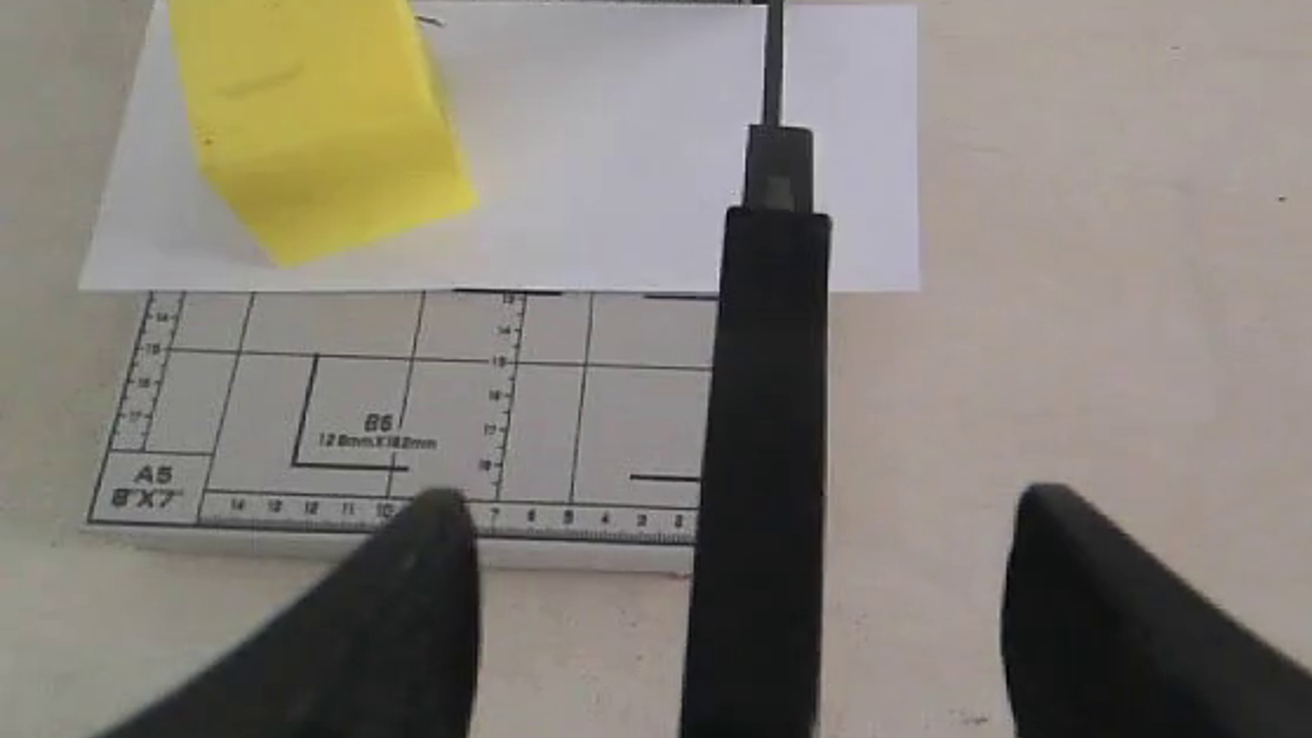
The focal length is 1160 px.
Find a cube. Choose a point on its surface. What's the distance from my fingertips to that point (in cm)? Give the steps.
Where the fingertips would meet: at (744, 566), depth ≈ 12.0 cm
Cube: at (320, 125), depth ≈ 30.4 cm
Ahead = object depth - fingertip depth = 30.4 - 12.0 = 18.4 cm
Right of the fingertips ≈ -11.2 cm
Down from the fingertips ≈ -6.7 cm
Total distance = sqrt(ahead^2 + right^2 + down^2) = sqrt(18.4^2 + (-11.2)^2 + (-6.7)^2) = 22.6 cm
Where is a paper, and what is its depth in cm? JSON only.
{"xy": [603, 113], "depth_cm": 37.3}
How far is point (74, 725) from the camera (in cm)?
33.4
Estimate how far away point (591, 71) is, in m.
0.38
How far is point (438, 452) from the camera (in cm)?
32.6
